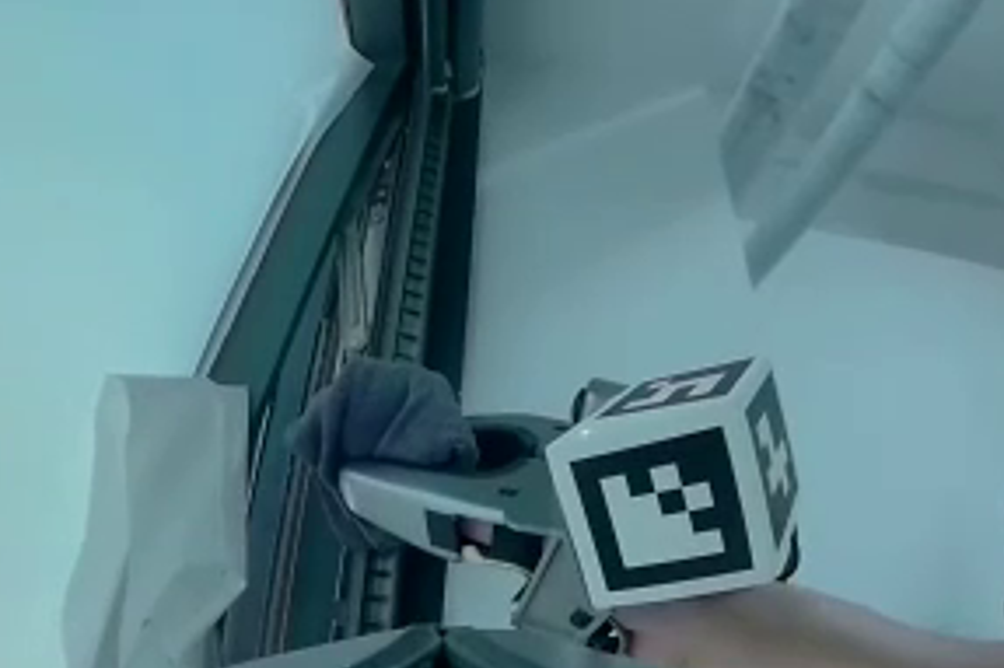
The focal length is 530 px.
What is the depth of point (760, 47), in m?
0.724
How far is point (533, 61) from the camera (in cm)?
56.4
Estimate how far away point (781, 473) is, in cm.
16.3
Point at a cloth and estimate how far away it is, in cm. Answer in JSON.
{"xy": [390, 410], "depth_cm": 25.3}
